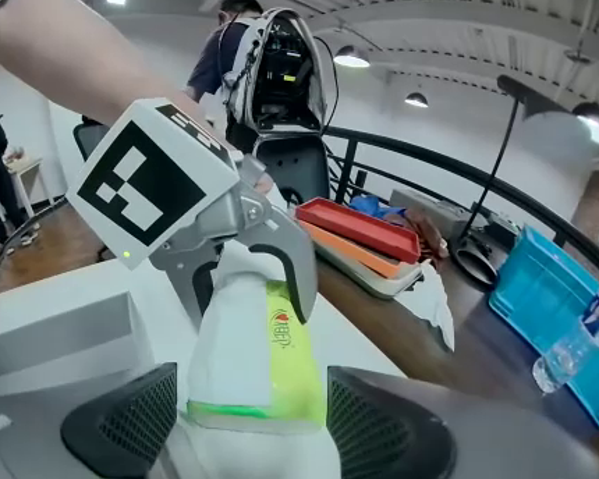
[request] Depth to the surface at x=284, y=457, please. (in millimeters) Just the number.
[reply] 109
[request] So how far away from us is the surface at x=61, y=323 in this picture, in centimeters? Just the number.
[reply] 10
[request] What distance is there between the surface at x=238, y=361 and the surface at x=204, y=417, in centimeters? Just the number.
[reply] 4
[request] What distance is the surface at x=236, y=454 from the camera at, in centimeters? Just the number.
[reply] 10
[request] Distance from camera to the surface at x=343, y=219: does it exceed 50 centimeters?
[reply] No.
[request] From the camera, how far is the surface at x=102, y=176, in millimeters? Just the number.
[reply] 69
